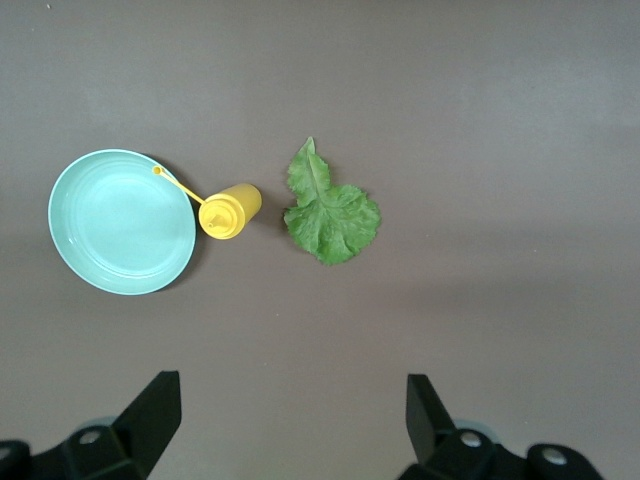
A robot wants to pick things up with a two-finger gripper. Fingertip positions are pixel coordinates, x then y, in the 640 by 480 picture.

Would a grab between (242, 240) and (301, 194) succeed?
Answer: No

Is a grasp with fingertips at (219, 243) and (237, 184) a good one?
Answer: Yes

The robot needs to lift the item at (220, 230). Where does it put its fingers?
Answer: [[191, 222], [262, 209]]

